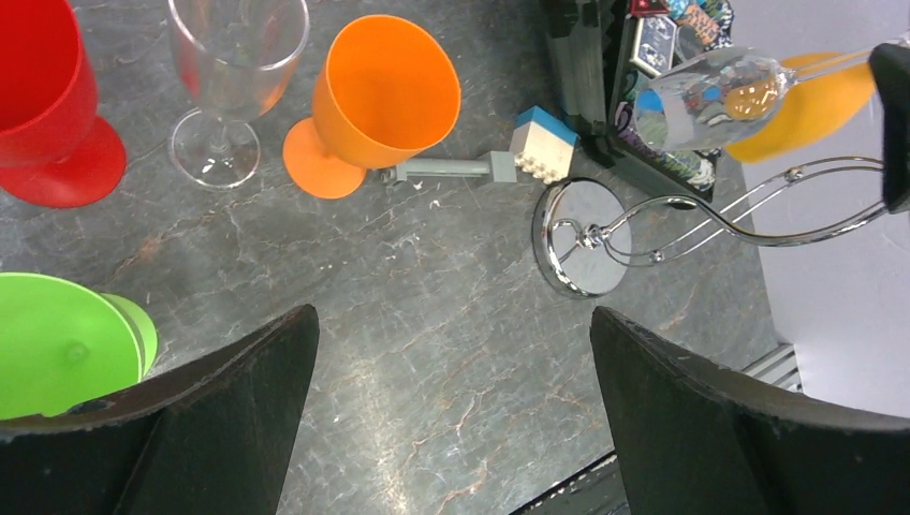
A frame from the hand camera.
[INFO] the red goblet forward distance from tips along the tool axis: 10.5 cm
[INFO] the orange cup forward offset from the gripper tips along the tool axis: 22.0 cm
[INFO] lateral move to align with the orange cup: 5.0 cm left
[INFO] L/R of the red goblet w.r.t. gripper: left
